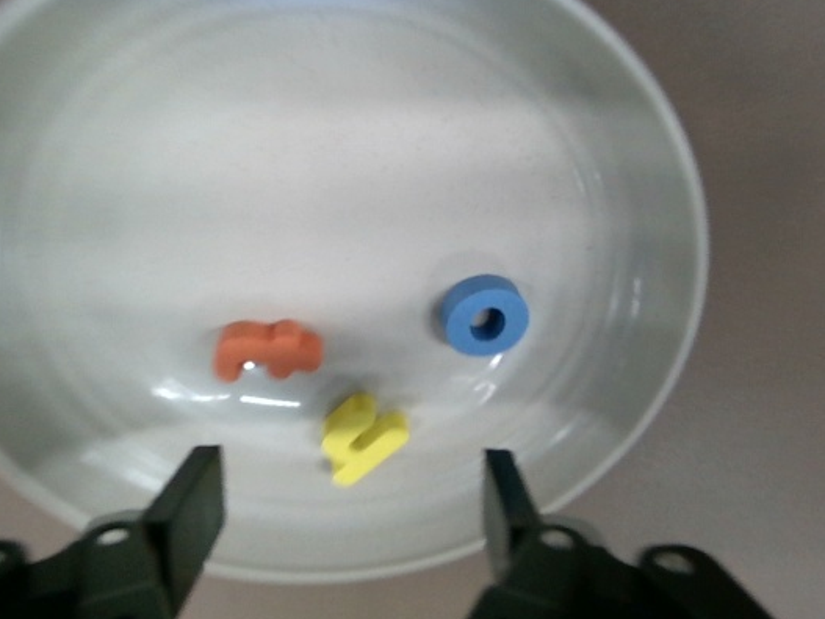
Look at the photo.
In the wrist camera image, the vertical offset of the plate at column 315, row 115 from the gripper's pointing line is 0.10 m up.
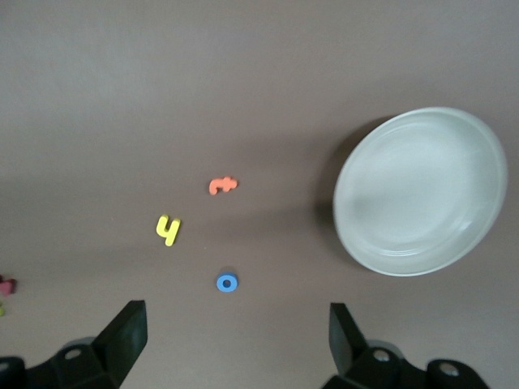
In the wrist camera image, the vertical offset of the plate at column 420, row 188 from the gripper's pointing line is 0.04 m up.
